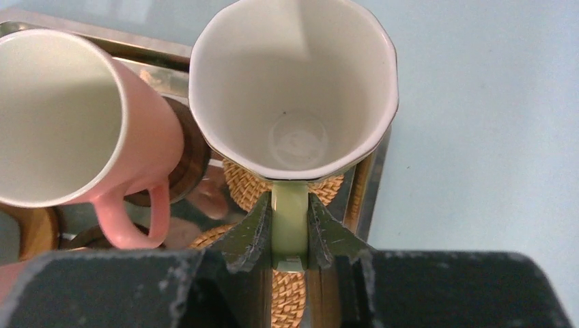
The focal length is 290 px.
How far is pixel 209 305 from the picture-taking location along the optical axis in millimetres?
38

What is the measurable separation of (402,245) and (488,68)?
0.537 ft

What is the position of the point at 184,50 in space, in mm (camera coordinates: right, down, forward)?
(-87, -93, 237)

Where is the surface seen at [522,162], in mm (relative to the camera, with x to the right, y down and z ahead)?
(188, -2, 237)

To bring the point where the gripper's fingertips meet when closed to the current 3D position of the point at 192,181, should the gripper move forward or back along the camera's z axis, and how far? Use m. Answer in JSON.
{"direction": "forward", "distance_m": 0.085}

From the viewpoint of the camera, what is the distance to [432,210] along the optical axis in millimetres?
235

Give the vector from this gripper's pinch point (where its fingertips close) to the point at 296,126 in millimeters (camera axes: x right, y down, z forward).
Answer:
(3, -39, 16)

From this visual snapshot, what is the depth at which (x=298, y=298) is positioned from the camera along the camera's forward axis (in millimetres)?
226

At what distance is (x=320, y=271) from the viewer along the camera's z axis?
0.203 feet

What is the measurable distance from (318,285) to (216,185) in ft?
0.608

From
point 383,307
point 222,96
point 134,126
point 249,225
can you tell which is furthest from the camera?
point 134,126

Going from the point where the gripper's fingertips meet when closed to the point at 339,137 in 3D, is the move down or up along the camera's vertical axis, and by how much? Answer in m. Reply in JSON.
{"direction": "up", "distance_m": 0.031}

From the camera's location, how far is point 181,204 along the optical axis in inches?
9.45

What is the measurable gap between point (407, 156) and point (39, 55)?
0.796ft

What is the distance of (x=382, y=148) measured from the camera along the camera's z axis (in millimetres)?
229

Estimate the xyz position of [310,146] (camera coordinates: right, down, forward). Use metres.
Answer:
(0.010, -0.010, 0.161)

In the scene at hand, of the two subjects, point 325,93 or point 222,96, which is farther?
point 325,93

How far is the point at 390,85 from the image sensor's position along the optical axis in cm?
10.5

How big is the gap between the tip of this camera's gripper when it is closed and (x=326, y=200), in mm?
87

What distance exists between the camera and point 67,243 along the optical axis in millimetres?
236

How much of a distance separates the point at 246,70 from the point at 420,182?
0.173 metres

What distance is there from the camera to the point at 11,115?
14.9 cm

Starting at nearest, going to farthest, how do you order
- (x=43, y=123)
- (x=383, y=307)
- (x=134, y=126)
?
(x=383, y=307), (x=134, y=126), (x=43, y=123)

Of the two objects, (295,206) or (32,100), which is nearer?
(295,206)

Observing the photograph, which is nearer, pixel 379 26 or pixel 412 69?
pixel 379 26

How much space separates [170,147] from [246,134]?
8.5 centimetres

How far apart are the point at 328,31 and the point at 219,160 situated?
0.494 ft
